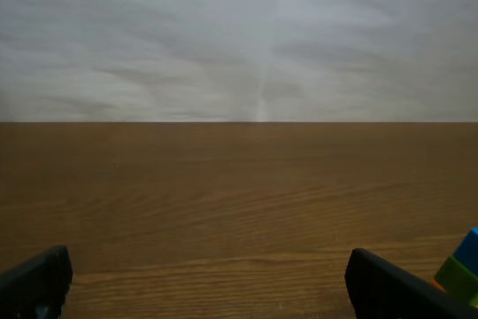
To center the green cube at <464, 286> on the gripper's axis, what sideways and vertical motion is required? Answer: right by 192 mm; down by 109 mm
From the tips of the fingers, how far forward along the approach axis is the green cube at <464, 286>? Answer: ~93 mm
